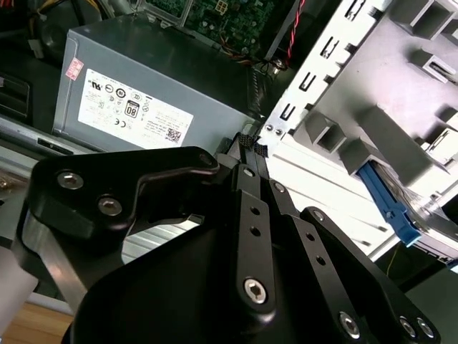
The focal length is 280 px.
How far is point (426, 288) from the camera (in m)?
1.624
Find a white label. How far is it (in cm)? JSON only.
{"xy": [113, 107], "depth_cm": 20.2}
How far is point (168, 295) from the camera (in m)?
0.062
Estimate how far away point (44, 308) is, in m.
0.659
